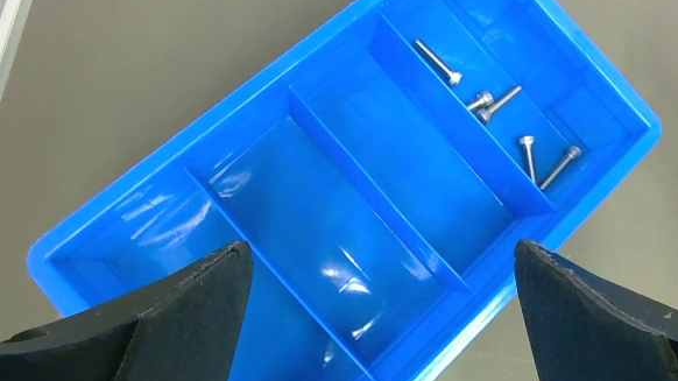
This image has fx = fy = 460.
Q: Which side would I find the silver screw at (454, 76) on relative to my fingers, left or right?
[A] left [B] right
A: B
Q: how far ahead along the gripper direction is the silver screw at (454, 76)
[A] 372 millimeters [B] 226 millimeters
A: B
